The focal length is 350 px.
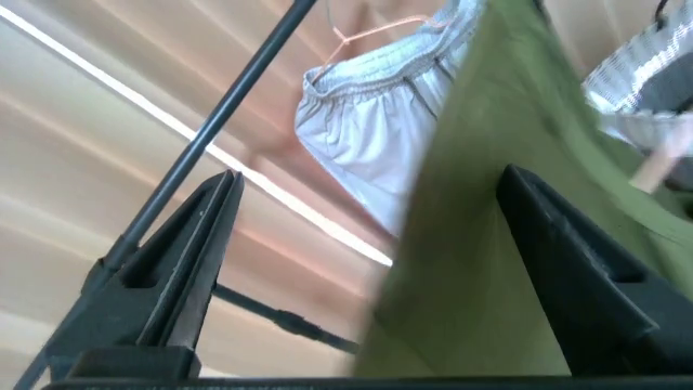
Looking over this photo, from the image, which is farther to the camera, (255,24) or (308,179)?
(308,179)

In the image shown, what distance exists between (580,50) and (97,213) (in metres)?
1.310

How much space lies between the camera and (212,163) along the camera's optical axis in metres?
0.664

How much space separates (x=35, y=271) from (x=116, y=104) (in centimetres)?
30.9

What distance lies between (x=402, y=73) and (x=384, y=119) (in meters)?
0.094

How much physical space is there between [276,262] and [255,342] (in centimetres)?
20.9

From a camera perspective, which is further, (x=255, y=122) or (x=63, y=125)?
(x=255, y=122)

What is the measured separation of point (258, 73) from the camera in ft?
1.617

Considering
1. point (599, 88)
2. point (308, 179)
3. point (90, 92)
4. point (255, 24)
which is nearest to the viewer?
point (90, 92)

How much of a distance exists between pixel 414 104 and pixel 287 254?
0.469 m

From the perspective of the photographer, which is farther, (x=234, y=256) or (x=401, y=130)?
(x=234, y=256)

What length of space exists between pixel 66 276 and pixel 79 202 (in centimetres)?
14.0

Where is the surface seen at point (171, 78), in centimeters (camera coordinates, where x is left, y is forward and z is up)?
(28.6, 61.2, 19.5)

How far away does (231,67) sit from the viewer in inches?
25.89

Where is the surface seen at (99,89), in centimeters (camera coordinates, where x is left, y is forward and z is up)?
(36.5, 54.6, 15.8)

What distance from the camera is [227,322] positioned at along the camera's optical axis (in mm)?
832

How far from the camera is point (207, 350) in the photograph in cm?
78.6

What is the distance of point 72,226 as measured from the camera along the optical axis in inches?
22.78

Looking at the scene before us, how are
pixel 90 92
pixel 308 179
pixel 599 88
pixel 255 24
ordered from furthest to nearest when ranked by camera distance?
pixel 599 88, pixel 308 179, pixel 255 24, pixel 90 92

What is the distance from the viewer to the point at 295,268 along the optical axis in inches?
34.73

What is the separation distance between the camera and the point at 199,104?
639 millimetres

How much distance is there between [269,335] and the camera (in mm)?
905

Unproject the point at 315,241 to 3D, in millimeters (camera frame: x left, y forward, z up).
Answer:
(58, 831, -108)
